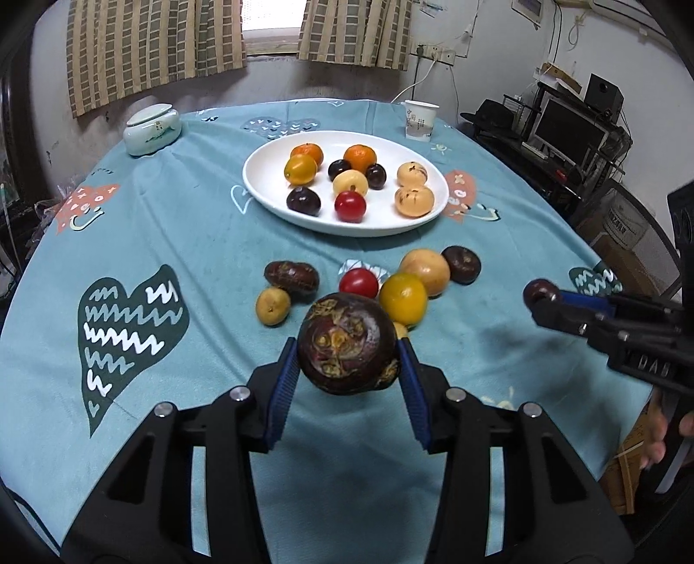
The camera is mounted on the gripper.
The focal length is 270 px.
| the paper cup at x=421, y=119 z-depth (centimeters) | 45.3 |
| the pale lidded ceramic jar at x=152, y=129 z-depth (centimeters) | 35.7 |
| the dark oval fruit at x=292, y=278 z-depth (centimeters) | 19.1 |
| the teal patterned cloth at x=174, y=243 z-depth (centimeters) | 23.7 |
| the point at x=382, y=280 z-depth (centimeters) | 23.3 |
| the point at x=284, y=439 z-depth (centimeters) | 14.1 |
